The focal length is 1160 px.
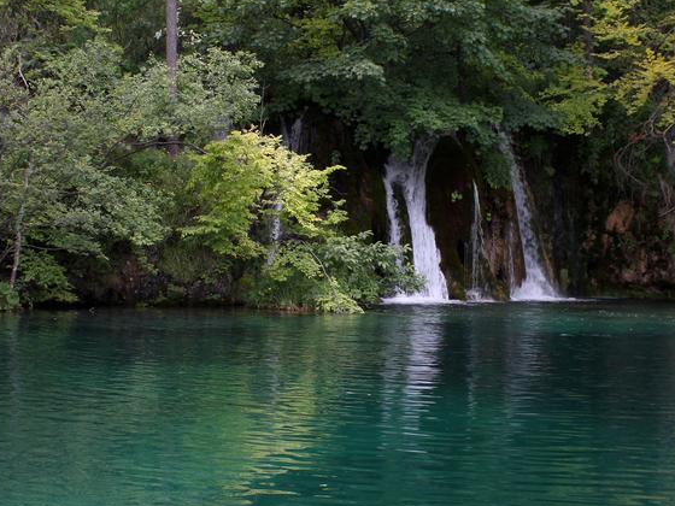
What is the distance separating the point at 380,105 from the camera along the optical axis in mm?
26293

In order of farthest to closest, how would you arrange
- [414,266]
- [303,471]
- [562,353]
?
[414,266]
[562,353]
[303,471]

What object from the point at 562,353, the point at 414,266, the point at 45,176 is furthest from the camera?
the point at 414,266

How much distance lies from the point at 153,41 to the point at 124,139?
5340mm

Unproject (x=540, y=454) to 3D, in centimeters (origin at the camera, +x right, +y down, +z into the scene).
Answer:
(155, 154, 878)

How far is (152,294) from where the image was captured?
2367 centimetres

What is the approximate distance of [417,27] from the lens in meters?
26.0

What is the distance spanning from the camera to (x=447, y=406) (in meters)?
11.0

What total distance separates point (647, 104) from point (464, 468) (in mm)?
22729

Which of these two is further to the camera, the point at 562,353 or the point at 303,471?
the point at 562,353

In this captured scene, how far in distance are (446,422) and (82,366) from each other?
5.10m

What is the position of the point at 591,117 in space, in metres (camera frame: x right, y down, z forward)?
(6.30, -3.36, 28.81)

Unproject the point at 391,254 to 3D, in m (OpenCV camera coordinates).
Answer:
(1.14, 0.04, 24.53)

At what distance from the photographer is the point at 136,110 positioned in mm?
22785

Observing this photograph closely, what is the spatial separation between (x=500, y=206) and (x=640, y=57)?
5004 millimetres

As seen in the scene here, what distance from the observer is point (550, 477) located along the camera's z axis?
8.01 metres

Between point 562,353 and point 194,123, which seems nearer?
point 562,353

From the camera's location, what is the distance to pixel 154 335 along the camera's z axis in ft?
56.9

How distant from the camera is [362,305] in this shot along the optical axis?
24.4 metres

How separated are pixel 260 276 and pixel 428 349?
27.4 ft

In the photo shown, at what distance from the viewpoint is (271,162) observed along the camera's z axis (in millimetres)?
23043

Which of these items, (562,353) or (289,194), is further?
(289,194)

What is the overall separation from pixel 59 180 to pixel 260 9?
23.9 feet
